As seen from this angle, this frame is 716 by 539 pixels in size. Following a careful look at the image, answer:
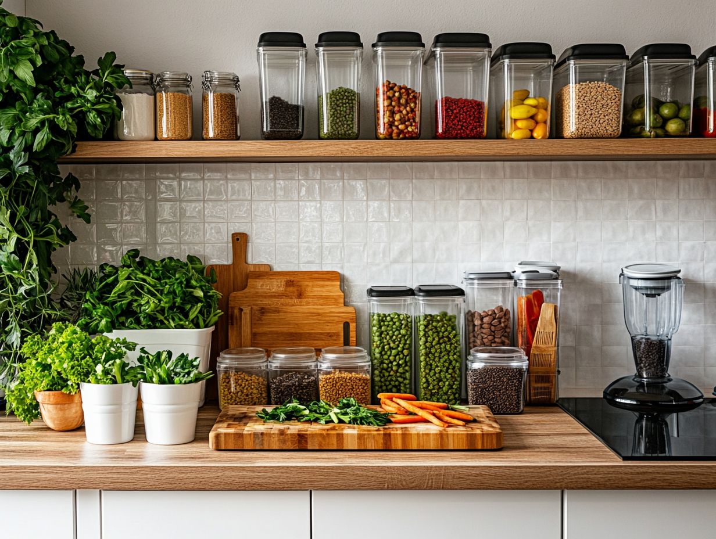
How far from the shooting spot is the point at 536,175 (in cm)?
203

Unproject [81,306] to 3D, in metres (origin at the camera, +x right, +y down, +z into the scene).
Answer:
(-0.80, 0.11, 1.90)

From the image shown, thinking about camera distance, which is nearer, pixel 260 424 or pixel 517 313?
pixel 260 424

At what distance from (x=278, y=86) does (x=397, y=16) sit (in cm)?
48

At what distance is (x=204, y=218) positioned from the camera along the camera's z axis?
2020mm

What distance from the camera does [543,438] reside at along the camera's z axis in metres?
1.56

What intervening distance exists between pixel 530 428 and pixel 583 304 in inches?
22.1

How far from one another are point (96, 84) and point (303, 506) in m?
1.15

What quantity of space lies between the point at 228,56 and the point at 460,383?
1.19 m

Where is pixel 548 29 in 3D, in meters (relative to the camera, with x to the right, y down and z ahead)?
(0.58, -0.72, 1.99)

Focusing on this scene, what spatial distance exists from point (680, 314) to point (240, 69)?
1506 millimetres

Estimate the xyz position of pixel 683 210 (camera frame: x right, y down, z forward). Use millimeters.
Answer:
(1001, -181, 2025)

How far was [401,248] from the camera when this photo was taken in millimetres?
2031

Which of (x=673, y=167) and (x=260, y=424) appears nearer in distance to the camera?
(x=260, y=424)

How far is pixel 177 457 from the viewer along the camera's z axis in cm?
142

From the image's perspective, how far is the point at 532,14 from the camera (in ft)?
6.55

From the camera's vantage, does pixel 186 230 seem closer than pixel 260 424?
No

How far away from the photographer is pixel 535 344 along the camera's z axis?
1864 mm

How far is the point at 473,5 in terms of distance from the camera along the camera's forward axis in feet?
6.54

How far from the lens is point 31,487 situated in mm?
1360

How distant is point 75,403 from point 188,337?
32 cm
